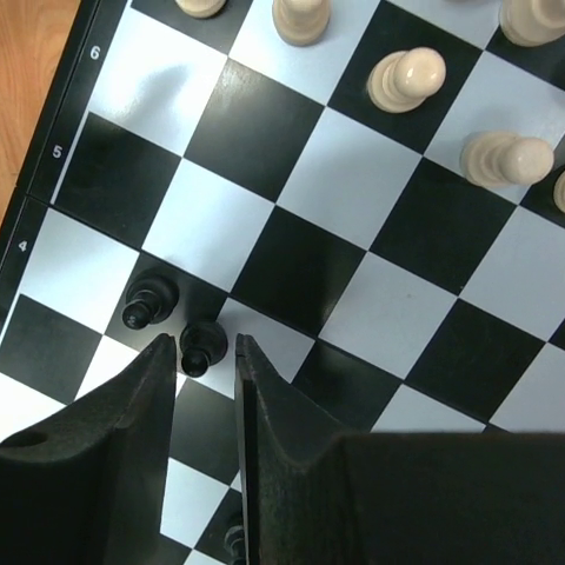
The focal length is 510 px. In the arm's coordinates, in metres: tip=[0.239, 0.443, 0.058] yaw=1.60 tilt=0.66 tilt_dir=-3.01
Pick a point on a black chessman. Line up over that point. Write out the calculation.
Black chessman: at (203, 336)
Where the gripper would land: (207, 340)
Gap right in the picture ≈ -0.002 m
Gap up in the picture ≈ 0.001 m
Picture right, in the arm's axes = (cos(yaw), sin(yaw)) = (cos(1.60), sin(1.60)) = (-0.029, 1.000)
Picture up, in the arm's axes = (-sin(yaw), cos(yaw)) = (-1.000, -0.029)
Move = gap right × picture right + gap up × picture up = -0.002 × (-0.029, 1.000) + 0.001 × (-1.000, -0.029) = (-0.001, -0.002) m
Goal = tip + move = (0.239, 0.443) + (-0.001, -0.002) = (0.238, 0.441) m
Length of the move = √((-0.001)² + (-0.002)²) = 0.002 m
Lined up to begin with (within 0.02 m)? 0.002 < 0.02, so yes
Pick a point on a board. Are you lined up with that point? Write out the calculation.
Board: at (459, 311)
Where the gripper would land: (207, 340)
Gap right in the picture ≈ 0.077 m
Gap up in the picture ≈ 0.009 m
Picture right, in the arm's axes = (cos(yaw), sin(yaw)) = (cos(1.60), sin(1.60)) = (-0.029, 1.000)
Picture up, in the arm's axes = (-sin(yaw), cos(yaw)) = (-1.000, -0.029)
Move = gap right × picture right + gap up × picture up = 0.077 × (-0.029, 1.000) + 0.009 × (-1.000, -0.029) = (-0.011, 0.077) m
Goal = tip + move = (0.239, 0.443) + (-0.011, 0.077) = (0.228, 0.520) m
Length of the move = √((-0.011)² + 0.077²) = 0.078 m
Lined up (within 0.02 m)? 0.078 ≥ 0.02, so no
